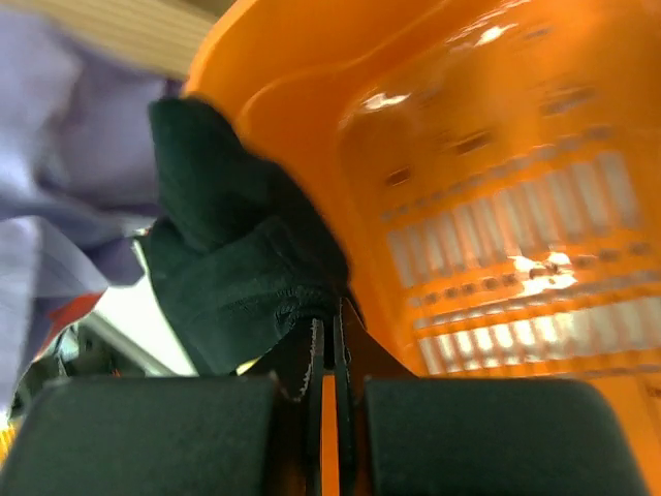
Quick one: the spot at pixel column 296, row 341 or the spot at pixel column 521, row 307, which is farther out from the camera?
the spot at pixel column 521, row 307
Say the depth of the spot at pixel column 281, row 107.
11.5 inches
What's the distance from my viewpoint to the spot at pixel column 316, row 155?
13.5 inches
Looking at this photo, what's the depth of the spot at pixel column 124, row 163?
10.3 inches
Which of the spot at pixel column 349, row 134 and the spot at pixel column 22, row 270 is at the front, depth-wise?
the spot at pixel column 22, row 270
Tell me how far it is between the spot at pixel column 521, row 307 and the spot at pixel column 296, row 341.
9.8 inches
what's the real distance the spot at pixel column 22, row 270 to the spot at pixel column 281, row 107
7.4 inches
